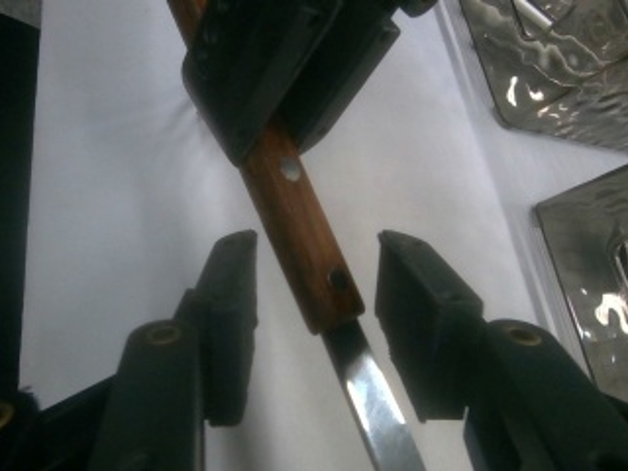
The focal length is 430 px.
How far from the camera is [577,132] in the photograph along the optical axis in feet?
0.953

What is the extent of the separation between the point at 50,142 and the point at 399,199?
5.54 inches

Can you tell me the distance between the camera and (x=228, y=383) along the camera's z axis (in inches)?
2.85

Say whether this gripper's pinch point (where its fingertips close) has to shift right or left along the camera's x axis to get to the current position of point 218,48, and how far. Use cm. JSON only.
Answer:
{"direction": "left", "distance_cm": 1.9}

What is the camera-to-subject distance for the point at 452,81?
0.255 metres

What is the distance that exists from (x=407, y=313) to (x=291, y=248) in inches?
1.10

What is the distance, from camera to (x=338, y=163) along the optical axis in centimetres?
18.5

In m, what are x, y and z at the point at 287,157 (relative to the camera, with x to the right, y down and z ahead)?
(-0.006, -0.018, 0.101)

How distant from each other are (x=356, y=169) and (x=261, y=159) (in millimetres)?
97

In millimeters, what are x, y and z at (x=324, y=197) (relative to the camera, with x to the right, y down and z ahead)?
(4, -16, 175)

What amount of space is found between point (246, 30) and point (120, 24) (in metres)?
0.100

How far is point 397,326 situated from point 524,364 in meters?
0.030

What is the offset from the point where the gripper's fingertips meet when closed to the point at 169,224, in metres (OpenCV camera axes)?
(-0.047, -0.010, 0.024)

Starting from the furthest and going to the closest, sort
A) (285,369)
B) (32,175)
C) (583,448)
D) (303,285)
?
1. (285,369)
2. (32,175)
3. (303,285)
4. (583,448)

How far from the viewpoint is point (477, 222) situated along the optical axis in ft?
0.728

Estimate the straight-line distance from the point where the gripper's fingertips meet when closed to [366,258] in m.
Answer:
0.067

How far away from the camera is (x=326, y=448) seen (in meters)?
0.140

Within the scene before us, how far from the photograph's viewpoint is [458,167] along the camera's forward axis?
229 millimetres

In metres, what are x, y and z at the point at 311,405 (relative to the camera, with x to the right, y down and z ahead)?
(-0.001, 0.056, 0.142)

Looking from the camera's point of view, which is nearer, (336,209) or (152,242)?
(152,242)

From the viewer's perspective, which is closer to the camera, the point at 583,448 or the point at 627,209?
the point at 583,448

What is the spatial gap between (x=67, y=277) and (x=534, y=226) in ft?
0.770

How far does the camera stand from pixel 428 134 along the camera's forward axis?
0.226 meters

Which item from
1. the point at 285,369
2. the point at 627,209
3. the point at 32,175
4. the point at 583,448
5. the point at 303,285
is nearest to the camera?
the point at 583,448

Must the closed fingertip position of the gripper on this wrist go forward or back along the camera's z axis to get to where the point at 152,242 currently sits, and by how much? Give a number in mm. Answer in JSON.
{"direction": "forward", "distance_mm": 19}

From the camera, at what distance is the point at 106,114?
0.137 m

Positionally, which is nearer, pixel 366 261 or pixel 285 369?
pixel 285 369
